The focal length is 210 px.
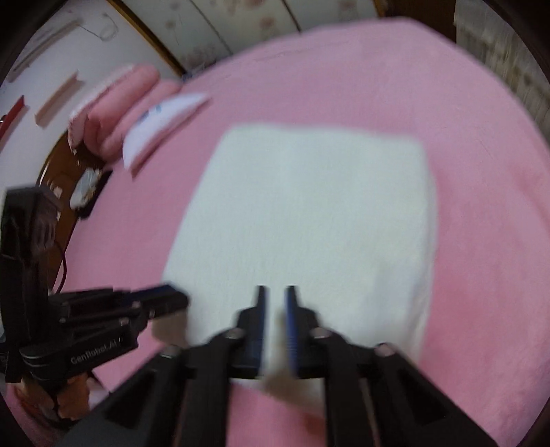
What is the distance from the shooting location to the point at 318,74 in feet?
1.423

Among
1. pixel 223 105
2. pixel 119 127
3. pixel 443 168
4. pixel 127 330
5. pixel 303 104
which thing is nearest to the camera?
pixel 127 330

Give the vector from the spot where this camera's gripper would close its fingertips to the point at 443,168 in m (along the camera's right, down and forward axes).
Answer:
(0.221, -0.127, 0.072)

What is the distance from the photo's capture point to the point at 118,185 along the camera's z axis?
0.752 metres

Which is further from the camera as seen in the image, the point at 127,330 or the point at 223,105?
the point at 223,105

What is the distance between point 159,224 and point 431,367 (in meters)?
0.528

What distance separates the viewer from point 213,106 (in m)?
0.625

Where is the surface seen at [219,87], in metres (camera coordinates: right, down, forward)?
(-0.238, -0.652, 0.729)

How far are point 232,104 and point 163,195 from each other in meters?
0.350

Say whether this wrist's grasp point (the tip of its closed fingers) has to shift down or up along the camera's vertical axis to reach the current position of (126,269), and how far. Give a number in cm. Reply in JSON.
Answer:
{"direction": "down", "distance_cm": 4.2}

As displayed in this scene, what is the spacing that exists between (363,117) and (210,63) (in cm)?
226.7

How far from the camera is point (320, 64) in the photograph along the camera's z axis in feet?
1.511

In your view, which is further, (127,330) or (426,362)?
(426,362)

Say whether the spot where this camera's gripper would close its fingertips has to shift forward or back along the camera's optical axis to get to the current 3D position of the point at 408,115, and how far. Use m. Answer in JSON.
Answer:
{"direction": "forward", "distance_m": 0.127}

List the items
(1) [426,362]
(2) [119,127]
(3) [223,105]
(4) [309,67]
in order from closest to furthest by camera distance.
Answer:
1. (1) [426,362]
2. (4) [309,67]
3. (3) [223,105]
4. (2) [119,127]

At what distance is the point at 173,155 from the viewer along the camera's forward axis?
0.565 m

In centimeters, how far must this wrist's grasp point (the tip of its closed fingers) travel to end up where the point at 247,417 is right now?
19.1

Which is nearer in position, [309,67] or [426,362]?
[426,362]

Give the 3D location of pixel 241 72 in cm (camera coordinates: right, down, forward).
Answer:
(-15.0, -74.3, 72.7)

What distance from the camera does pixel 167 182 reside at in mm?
500

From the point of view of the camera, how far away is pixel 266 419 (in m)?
0.176

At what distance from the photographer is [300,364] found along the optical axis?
0.227 ft

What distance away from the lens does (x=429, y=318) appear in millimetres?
155

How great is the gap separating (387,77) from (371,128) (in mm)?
209

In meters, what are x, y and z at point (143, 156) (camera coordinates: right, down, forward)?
(-0.485, -0.299, 0.636)

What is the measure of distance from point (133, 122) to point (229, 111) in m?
0.836

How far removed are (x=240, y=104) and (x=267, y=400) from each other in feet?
2.195
